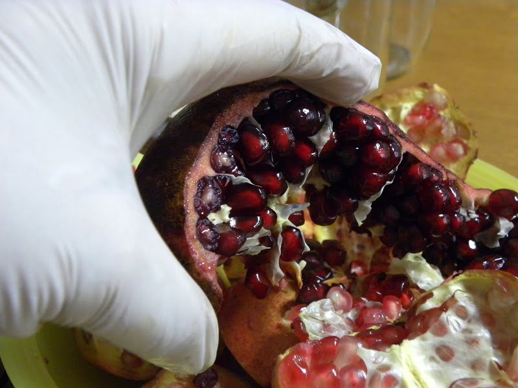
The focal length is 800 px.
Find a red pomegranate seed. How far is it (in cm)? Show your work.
Pixel: (252, 143)
Endpoints: (245, 121), (259, 162)
Apparent size = sqrt((259 - 245)^2 + (162 - 121)^2) = 43 px
Actual size: about 1.2 cm
Depth = focal length * actual size / apparent size = 800 * 1.2 / 43 = 22.3 cm
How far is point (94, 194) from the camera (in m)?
0.177
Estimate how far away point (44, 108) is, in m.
0.178
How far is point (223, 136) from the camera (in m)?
0.218
